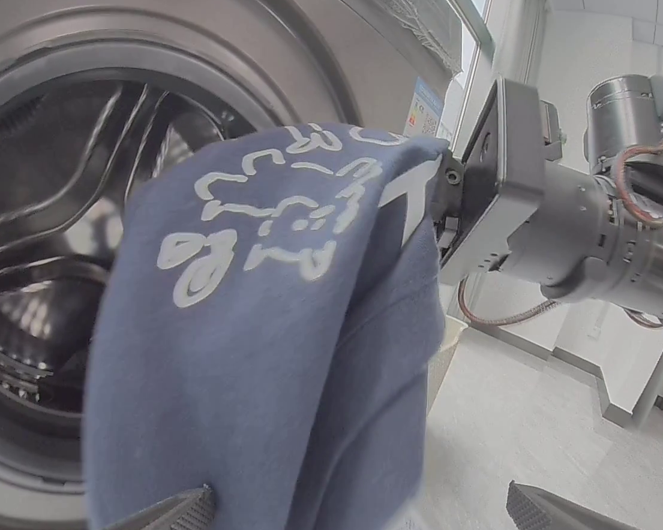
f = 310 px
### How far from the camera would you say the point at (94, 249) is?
0.378m

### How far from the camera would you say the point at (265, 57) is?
0.206m

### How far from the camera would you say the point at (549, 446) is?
0.839m

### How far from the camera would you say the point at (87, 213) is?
0.359m

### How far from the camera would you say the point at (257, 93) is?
0.209m

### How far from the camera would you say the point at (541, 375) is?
1.593m

